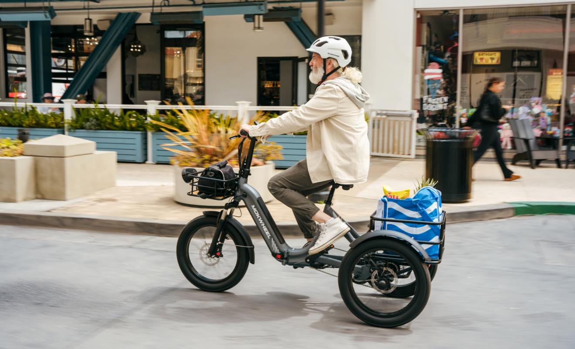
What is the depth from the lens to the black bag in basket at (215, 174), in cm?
390.4
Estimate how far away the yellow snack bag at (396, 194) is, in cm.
371.9
